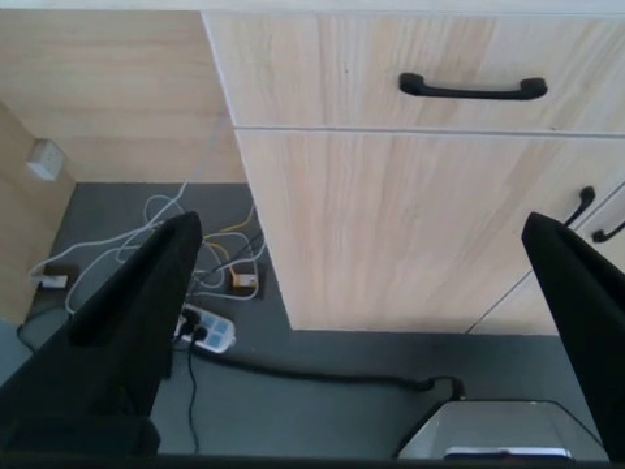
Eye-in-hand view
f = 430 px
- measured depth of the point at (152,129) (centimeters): 109.9
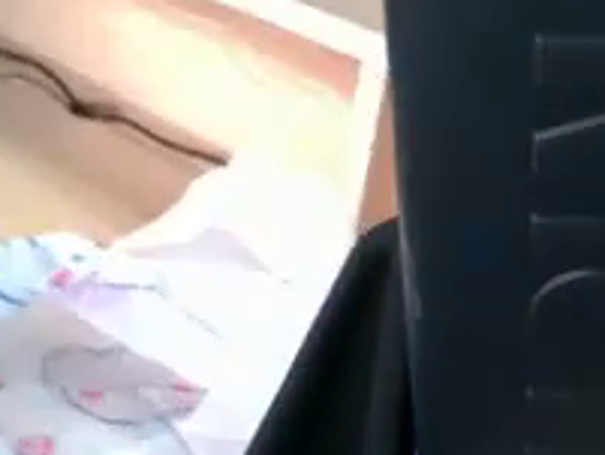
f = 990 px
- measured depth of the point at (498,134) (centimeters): 6.5
